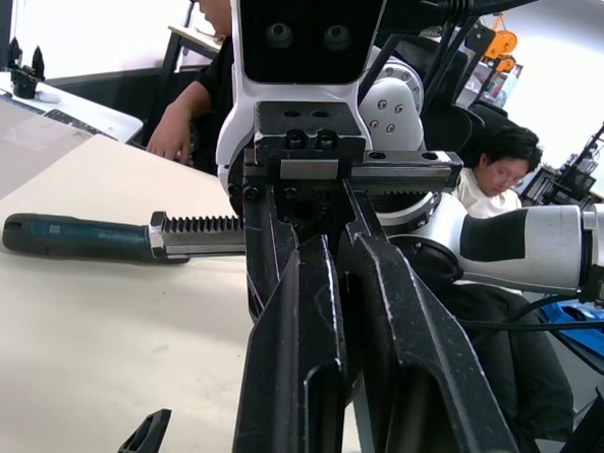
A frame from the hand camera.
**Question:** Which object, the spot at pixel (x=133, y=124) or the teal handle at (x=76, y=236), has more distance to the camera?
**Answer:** the spot at pixel (x=133, y=124)

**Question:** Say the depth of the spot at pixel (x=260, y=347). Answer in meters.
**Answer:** 0.062 meters

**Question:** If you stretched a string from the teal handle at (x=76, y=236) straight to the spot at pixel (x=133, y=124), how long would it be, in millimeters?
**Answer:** 712 millimeters

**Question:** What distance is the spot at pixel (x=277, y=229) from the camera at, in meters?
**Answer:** 0.109 meters

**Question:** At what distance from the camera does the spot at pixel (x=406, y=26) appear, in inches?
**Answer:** 5.0 inches

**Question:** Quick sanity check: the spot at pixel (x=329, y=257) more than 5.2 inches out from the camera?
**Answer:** no

